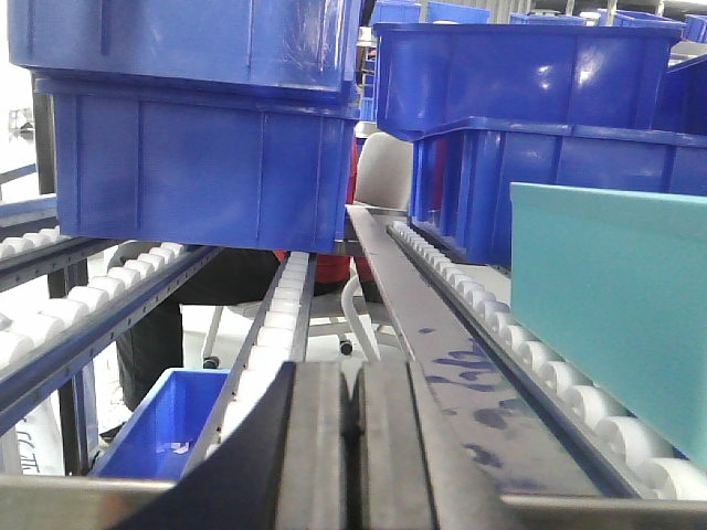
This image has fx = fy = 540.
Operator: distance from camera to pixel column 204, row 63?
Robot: 53.5 cm
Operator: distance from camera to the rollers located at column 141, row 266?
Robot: 56.5 cm
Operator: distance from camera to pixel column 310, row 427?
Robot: 8.4 cm
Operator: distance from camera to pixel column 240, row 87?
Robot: 55.6 cm
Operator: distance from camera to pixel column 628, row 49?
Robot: 77.3 cm
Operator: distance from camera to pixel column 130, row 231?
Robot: 62.6 cm
